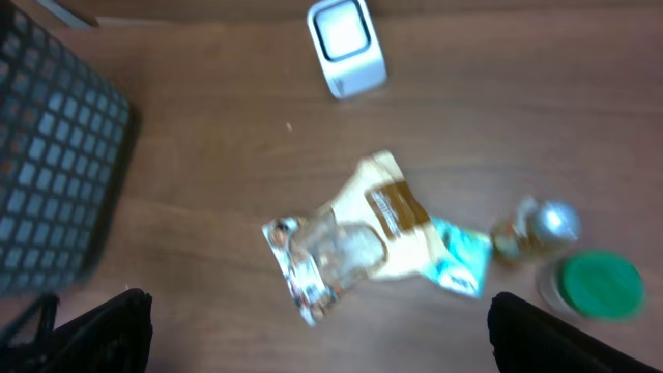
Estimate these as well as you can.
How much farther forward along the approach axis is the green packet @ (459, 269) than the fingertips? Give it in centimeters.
25.6
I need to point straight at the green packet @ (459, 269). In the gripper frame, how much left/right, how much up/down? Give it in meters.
right 0.157, then down 0.191
